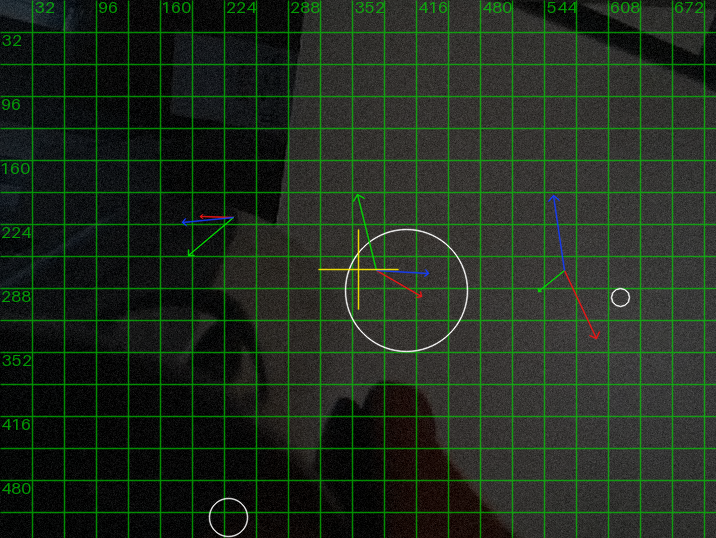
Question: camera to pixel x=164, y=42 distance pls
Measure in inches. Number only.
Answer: 73.3

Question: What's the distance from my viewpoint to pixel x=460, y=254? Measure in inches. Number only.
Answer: 22.2

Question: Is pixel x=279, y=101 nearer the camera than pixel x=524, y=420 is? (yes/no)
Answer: No.

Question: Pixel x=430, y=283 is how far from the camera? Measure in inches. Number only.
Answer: 23.6

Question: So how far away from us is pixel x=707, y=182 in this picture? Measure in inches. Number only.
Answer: 14.7

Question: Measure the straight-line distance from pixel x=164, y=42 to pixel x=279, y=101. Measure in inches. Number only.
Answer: 14.1

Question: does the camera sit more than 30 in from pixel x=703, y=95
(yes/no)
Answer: No.

